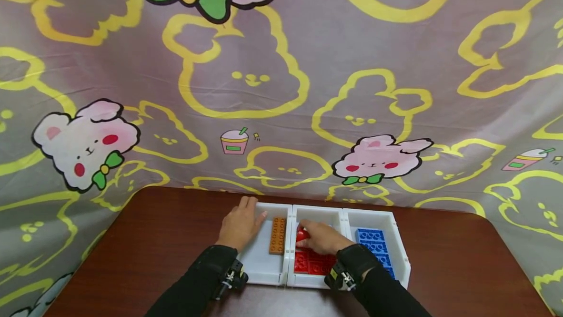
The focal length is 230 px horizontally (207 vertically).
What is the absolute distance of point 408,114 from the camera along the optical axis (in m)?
0.398

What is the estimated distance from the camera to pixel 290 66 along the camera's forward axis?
332 mm

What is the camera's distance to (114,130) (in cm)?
48.9

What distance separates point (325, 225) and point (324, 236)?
3.2cm

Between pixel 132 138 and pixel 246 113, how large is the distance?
29.4 cm

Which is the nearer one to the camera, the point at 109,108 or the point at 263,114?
the point at 263,114

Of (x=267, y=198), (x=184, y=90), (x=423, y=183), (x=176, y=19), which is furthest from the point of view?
(x=267, y=198)

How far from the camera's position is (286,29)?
0.968ft

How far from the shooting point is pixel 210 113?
1.331ft

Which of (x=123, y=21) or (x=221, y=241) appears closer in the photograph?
(x=123, y=21)

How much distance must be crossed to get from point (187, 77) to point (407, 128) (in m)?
0.397

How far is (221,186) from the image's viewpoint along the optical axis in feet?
2.127

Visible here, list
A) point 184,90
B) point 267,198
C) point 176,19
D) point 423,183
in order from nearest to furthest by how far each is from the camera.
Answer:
point 176,19
point 184,90
point 423,183
point 267,198

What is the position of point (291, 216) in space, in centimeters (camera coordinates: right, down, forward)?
(2.4, 14.8, 52.0)

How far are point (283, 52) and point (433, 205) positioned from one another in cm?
61.3

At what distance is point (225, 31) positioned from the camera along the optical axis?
1.023 ft

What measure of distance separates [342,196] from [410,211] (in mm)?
211

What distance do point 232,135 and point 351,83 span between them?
24.3cm

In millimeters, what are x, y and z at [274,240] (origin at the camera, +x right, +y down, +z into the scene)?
(-17, 214, 531)

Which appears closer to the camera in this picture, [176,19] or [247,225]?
[176,19]

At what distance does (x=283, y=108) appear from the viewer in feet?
1.294

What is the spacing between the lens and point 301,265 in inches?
19.51

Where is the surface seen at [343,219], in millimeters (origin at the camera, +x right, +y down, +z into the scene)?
(144, 157, 521)
